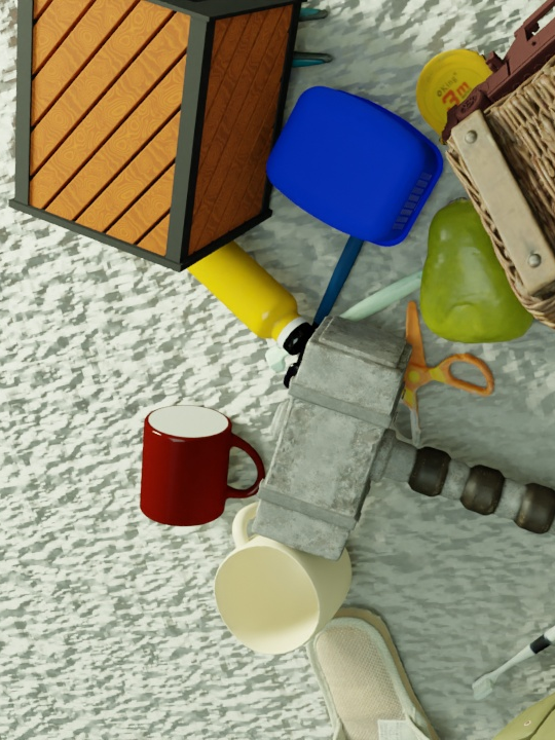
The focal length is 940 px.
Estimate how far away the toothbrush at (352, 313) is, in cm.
75.5
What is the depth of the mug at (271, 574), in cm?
80.2
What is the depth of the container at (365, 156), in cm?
69.7
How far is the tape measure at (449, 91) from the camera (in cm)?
68.1
